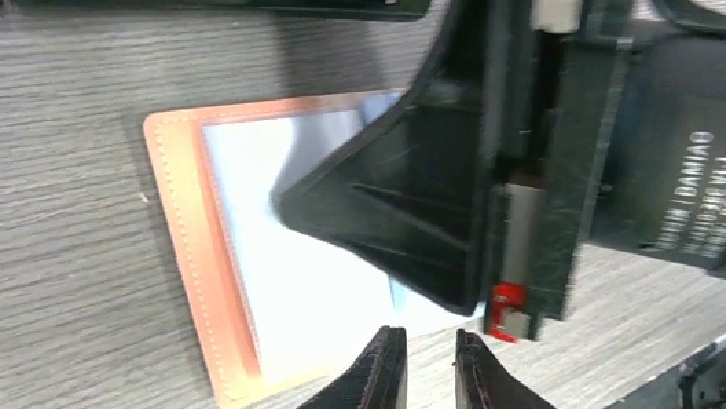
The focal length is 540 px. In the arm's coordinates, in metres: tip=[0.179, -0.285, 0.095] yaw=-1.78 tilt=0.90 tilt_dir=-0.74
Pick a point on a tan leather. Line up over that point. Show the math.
Tan leather: at (179, 153)
Going straight down, the gripper lands at: (321, 299)
Error right in the image ~ -0.049 m
Error up in the image ~ 0.055 m
Image right, in the arm's axes = (cos(yaw), sin(yaw)) = (cos(-1.78), sin(-1.78)) = (-0.208, -0.978)
Image up, in the arm's axes = (-sin(yaw), cos(yaw)) = (0.978, -0.208)
Move = error right * image right + error up * image up = -0.049 * (-0.208, -0.978) + 0.055 * (0.978, -0.208) = (0.064, 0.036) m
New position = tip + move = (0.179, -0.285) + (0.064, 0.036) = (0.243, -0.249) m
Distance to move = sqrt(0.064**2 + 0.036**2) = 0.073 m
Lined up before the move (within 0.02 m)? 0.073 >= 0.02, so no
